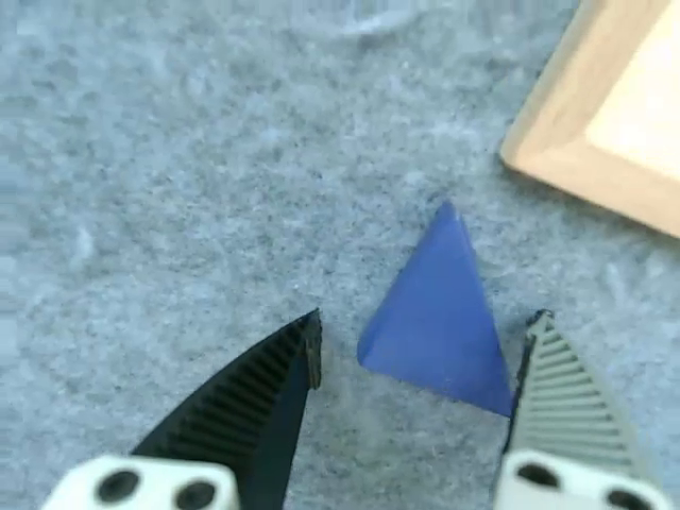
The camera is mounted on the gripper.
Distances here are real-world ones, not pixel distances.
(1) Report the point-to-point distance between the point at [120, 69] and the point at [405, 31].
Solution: About 56 millimetres
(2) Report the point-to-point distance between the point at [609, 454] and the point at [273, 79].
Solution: About 89 millimetres
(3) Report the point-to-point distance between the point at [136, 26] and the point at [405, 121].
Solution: About 55 millimetres
